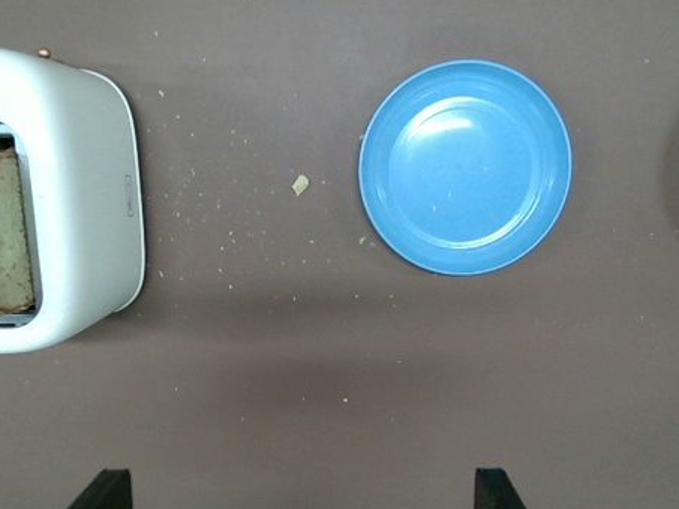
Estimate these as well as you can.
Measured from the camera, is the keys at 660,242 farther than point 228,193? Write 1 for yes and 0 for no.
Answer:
not in the image
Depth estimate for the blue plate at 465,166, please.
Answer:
about 55.3 cm
